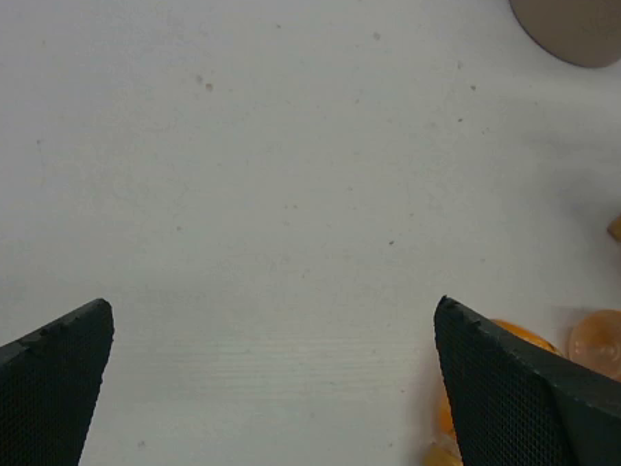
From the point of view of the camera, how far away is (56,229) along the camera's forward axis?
377 mm

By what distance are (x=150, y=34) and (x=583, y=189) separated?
427 mm

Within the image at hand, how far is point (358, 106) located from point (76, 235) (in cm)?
26.5

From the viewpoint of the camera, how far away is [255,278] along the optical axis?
403 mm

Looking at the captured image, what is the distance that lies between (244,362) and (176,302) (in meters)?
0.066

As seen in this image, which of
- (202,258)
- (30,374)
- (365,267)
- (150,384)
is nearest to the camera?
(30,374)

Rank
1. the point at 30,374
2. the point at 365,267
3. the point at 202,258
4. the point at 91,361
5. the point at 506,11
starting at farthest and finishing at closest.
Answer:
the point at 506,11 → the point at 365,267 → the point at 202,258 → the point at 91,361 → the point at 30,374

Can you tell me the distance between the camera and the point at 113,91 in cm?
42.9

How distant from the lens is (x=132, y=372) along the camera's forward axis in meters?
0.356

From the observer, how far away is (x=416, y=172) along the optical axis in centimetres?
47.8

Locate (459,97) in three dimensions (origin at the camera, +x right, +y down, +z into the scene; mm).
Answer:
(145, -131, 524)

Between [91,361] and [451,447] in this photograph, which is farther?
[451,447]

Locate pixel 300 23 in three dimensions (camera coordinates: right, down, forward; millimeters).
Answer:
(-9, -197, 506)

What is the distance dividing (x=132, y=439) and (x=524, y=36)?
546mm

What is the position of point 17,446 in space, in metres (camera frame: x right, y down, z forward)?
(-0.056, 0.041, 0.099)

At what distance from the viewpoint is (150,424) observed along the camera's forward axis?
0.347 meters

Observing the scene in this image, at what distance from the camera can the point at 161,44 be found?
45.7cm

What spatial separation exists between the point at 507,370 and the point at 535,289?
402 mm

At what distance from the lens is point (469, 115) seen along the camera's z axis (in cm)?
51.9

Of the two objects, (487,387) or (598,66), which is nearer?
(487,387)

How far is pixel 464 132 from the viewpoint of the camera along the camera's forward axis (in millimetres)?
510

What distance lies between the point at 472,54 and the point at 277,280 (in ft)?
1.061
